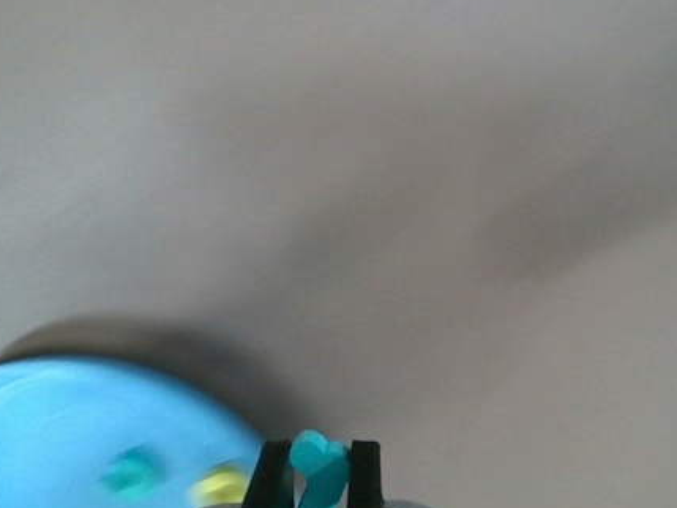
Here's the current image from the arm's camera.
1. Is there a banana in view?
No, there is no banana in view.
2. How far into the scene is the spot @ (x=218, y=485), counting from the camera? I need it in millimeters. No need to be exact. Say it as you would aloud.
two hundred eighty-eight millimetres
3. What is the depth value of the blue plate @ (x=24, y=477)? I need it in millimeters. No need to be exact. Say it as you would aloud.
three hundred nine millimetres
4. Compute the depth of pixel (x=400, y=434) in camera coordinates. I need it in millimeters. No need to be exact. Say it as you would aloud.
two hundred seventy-six millimetres
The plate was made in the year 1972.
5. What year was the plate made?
The plate was made in 1972.
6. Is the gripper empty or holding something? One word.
Holding
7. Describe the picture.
A black gripper holds a small teal piece above a grey surface, beside a blue plate with a teal-green piece and a yellow piece on it.
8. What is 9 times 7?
9 times 7 is 63.
